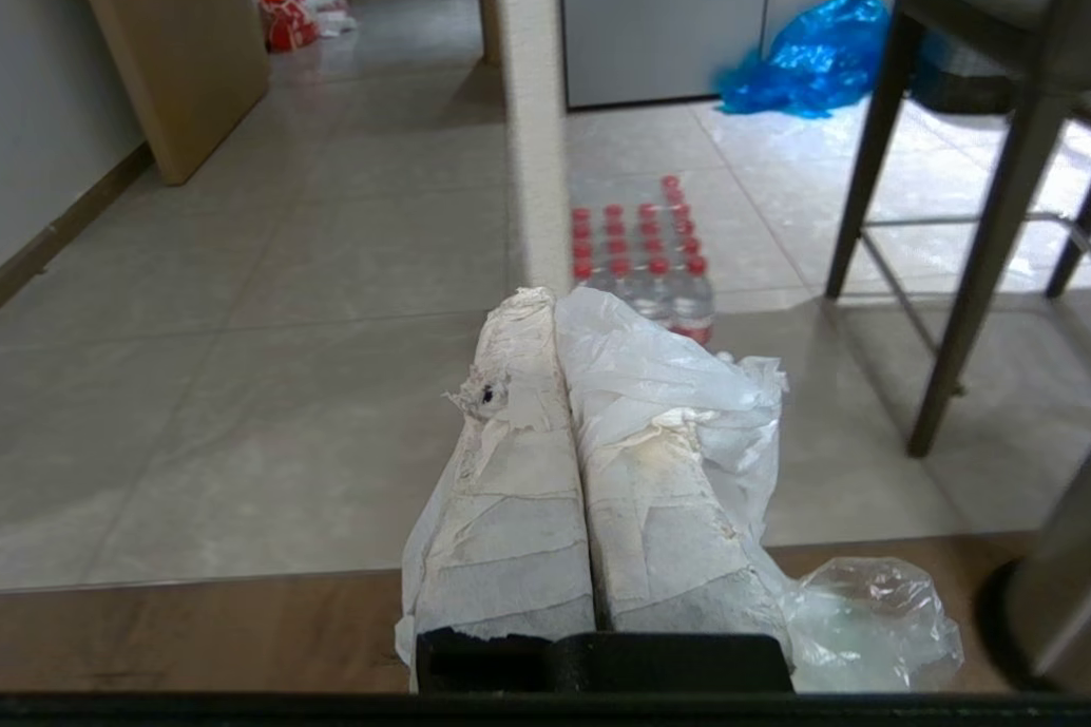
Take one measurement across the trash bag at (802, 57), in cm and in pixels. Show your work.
Actual span ≈ 30.7 cm
Edge pixels: (786, 25), (829, 110)
Span in pixels = sqrt((829 - 786)^2 + (110 - 25)^2) = 95 px
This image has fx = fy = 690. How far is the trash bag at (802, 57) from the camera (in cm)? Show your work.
Distance = focal length * actual span / span in pixels = 690 * 30.7 / 95 = 223.0 cm
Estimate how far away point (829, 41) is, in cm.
211.8
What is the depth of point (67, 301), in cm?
161.0
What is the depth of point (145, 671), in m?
0.85
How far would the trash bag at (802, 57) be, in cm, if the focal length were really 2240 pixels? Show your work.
Distance = focal length * actual span / span in pixels = 2240 * 30.7 / 95 = 723.9 cm
